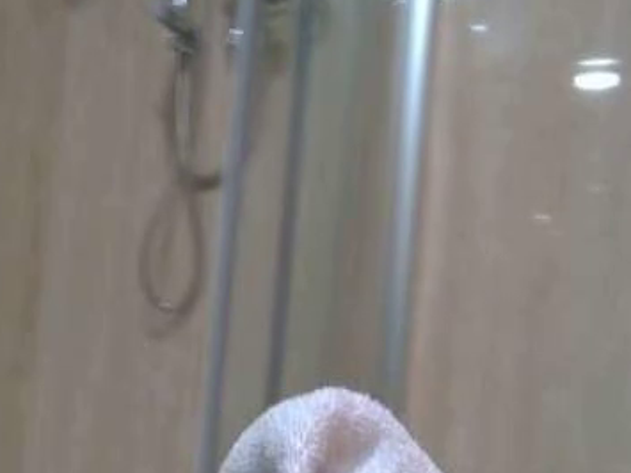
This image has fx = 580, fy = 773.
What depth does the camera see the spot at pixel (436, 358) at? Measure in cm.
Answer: 92.7
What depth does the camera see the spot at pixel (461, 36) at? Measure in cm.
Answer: 99.2
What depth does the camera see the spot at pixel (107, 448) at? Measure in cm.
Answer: 111.2
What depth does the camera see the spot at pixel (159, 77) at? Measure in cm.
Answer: 119.8
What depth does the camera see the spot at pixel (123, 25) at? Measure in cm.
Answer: 125.1
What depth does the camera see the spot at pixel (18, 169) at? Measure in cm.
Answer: 120.1
